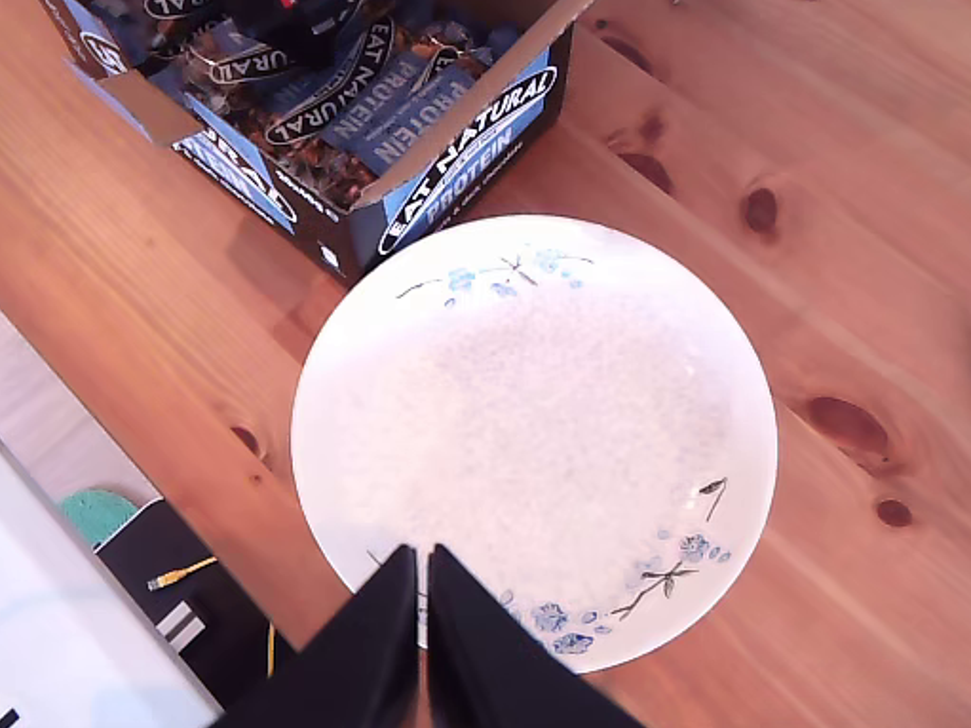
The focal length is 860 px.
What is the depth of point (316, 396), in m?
0.37
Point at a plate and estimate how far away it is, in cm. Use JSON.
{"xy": [533, 396], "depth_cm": 38.3}
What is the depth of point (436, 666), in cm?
11.2
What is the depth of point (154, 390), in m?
0.41
